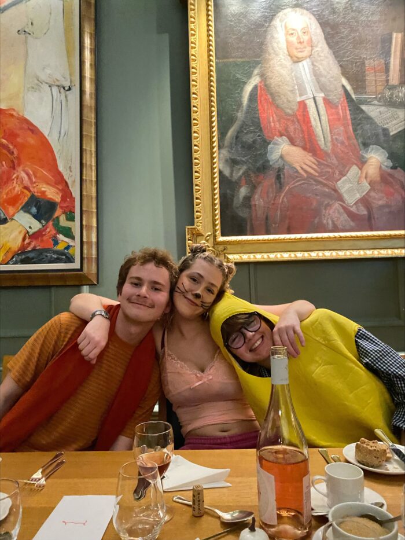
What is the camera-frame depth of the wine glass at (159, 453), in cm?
79.2
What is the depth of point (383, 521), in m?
0.586
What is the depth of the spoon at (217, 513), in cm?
71.4
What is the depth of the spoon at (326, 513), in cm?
70.8
